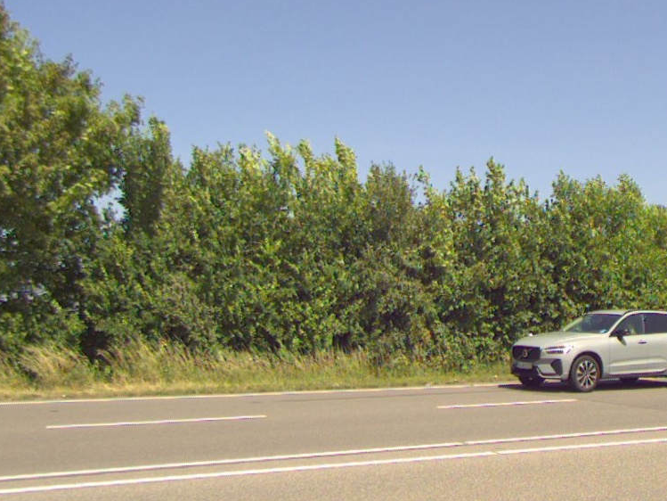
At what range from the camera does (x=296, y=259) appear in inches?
864

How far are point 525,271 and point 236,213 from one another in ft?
26.7

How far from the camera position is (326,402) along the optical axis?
13.8 metres

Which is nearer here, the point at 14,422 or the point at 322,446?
the point at 322,446

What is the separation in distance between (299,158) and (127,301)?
247 inches

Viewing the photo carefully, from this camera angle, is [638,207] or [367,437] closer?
[367,437]

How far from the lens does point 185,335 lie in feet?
68.9

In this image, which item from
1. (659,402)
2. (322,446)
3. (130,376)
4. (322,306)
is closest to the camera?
(322,446)

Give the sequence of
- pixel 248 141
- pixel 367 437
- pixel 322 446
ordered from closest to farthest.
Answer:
pixel 322 446
pixel 367 437
pixel 248 141

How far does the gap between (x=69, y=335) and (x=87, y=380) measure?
10.4 feet

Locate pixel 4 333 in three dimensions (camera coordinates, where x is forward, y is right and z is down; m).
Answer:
(19.02, -6.76, 1.70)

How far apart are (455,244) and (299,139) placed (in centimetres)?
595

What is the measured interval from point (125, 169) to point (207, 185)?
259cm

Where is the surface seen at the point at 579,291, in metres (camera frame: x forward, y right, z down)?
(25.73, 7.42, 1.16)

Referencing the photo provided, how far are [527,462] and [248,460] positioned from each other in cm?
275

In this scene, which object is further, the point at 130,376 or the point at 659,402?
the point at 130,376

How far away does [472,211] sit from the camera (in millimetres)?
25695

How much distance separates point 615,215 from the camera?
27438mm

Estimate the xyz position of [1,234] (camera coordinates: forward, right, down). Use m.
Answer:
(20.10, -7.16, -0.29)

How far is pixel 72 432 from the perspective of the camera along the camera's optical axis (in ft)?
34.5

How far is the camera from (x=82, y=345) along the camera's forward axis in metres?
20.7

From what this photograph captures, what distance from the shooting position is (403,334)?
76.3 feet

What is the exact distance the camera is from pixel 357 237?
2435 cm
